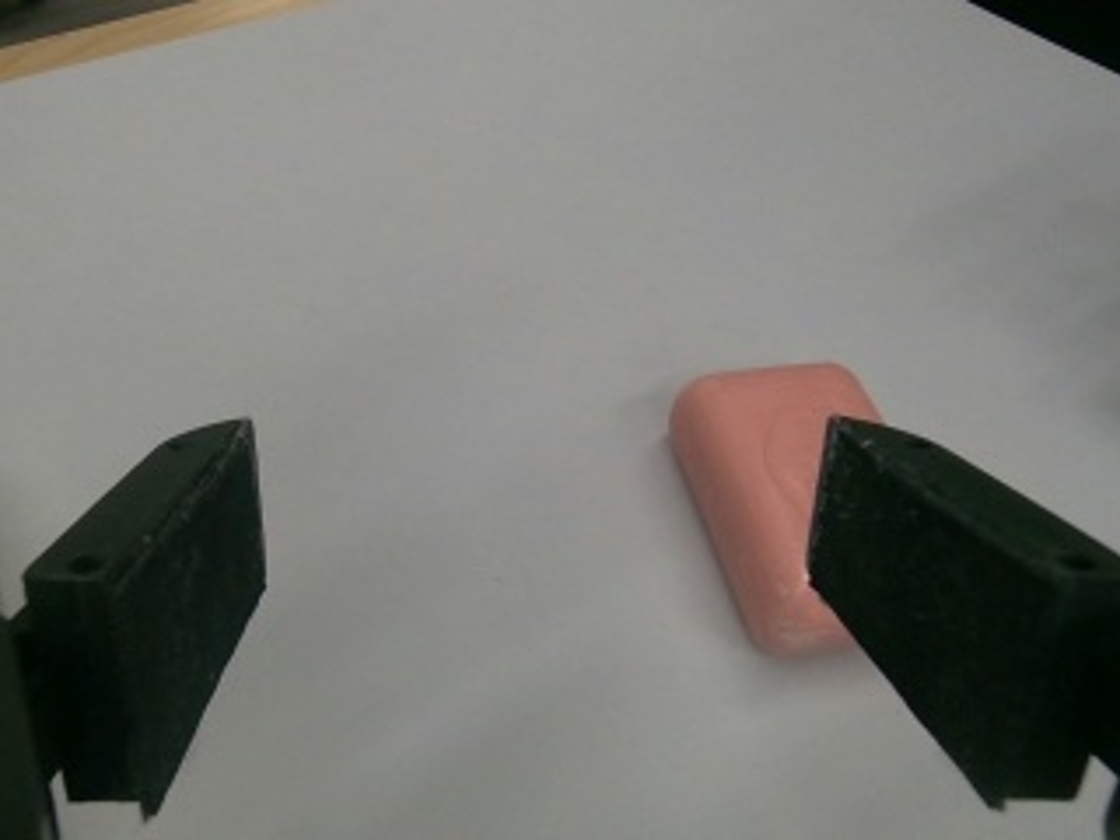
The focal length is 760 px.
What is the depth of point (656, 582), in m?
0.206
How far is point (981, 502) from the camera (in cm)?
7.5
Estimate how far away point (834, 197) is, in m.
0.307
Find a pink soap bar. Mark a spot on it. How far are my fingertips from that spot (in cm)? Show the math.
Where the fingertips would meet: at (523, 470), depth ≈ 11.4 cm
Pink soap bar: at (750, 414), depth ≈ 20.6 cm
Forward = object depth − fingertip depth = 20.6 − 11.4 = 9.2 cm
Right of the fingertips ≈ 7.0 cm
Down from the fingertips ≈ -0.9 cm
Straight-line distance = √(forward² + right² + down²) = √(9.2² + 7.0² + (-0.9)²) = 11.6 cm
